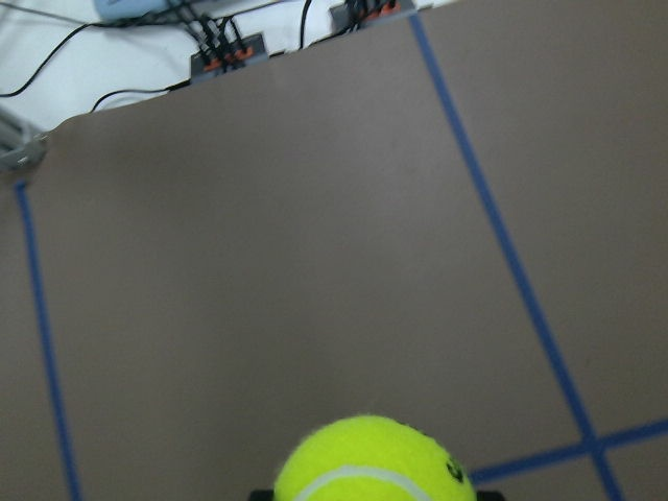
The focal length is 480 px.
- estimated depth of pixel <655, 324>: 346 mm
- pixel <288, 64> depth from viewpoint: 440 mm
- pixel <303, 382> z distance from camera: 354 mm
- distance from camera to pixel <159, 413>: 355 mm
- pixel <510, 319> or pixel <335, 129> farther away: pixel <335, 129>
- pixel <464, 386> camera distance: 344 mm
- estimated 3D distance, pixel <303, 382> to pixel <288, 64>: 281 mm
